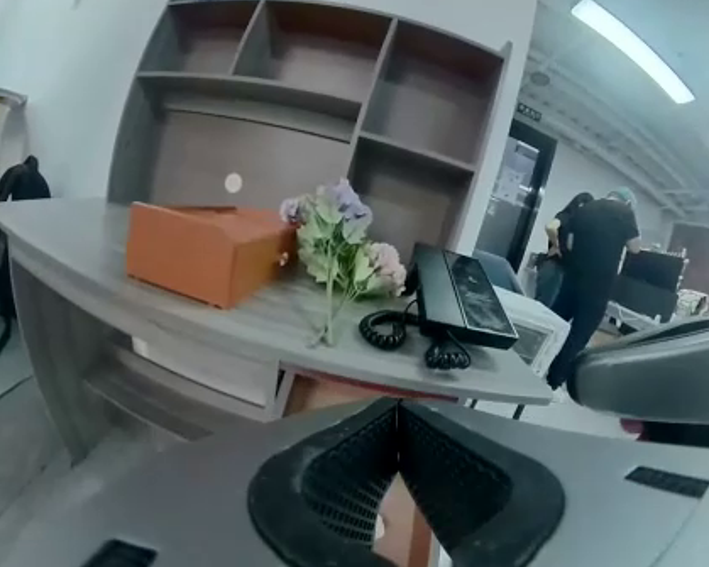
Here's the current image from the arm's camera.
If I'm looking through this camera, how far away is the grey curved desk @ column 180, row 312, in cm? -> 22.5
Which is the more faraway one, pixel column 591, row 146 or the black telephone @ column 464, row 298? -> pixel column 591, row 146
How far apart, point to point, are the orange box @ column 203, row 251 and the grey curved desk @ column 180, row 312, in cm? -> 6.2
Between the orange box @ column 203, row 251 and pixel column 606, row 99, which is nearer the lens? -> orange box @ column 203, row 251
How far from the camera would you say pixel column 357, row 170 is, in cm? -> 58.2
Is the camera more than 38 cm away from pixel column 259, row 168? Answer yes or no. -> Yes
